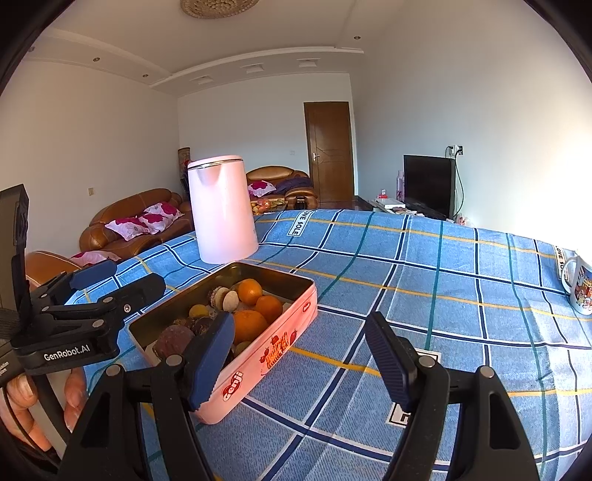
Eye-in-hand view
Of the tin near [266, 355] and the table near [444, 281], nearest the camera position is the tin.
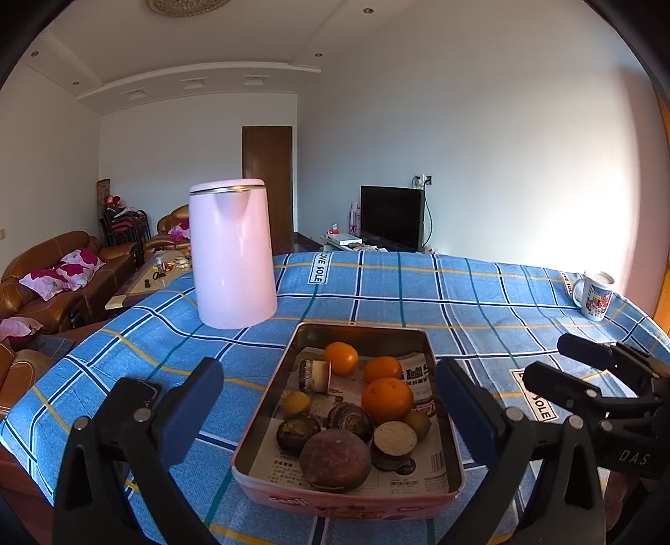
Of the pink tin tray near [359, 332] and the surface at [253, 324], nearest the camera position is the pink tin tray near [359, 332].
